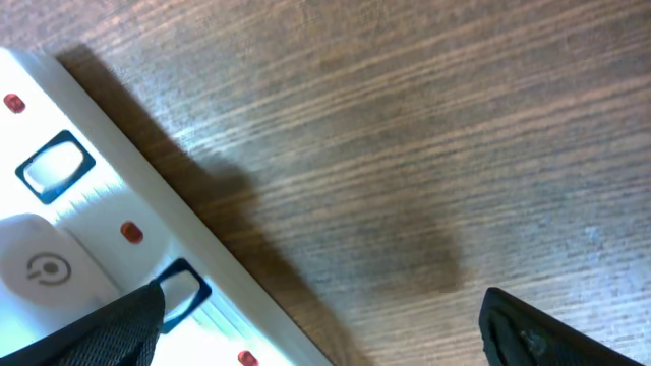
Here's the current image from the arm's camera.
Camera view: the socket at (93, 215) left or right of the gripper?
left
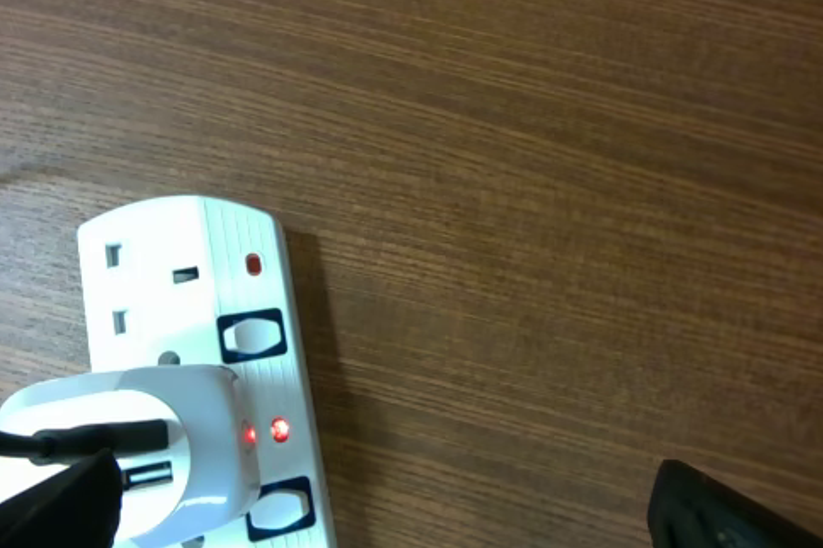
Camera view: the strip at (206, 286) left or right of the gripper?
left
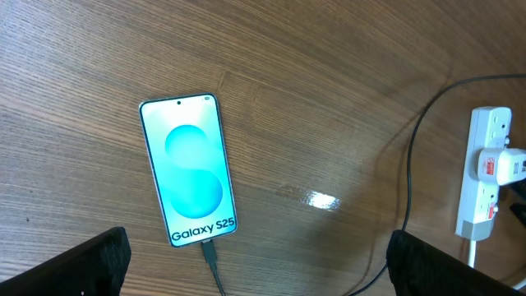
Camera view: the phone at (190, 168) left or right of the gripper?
left
